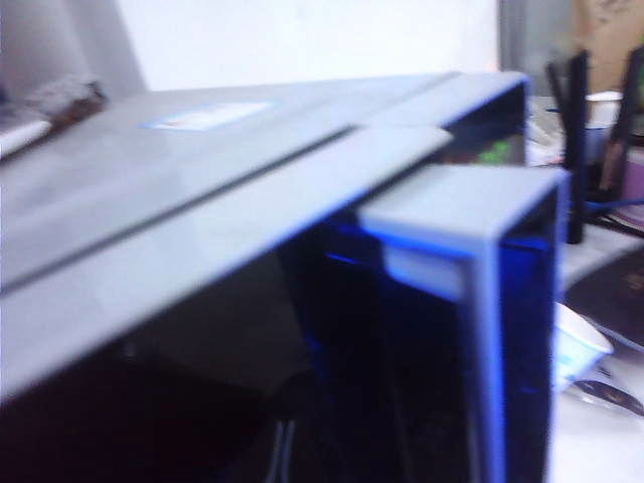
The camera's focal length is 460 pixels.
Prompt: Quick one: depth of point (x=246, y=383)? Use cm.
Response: 11.7 cm

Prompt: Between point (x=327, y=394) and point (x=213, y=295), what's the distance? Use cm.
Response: 6.3 cm

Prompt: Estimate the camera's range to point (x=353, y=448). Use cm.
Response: 15.7 cm

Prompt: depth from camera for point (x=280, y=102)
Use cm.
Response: 20.6 cm

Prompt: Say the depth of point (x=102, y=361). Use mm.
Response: 85 mm

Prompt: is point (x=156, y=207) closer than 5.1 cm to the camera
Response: no

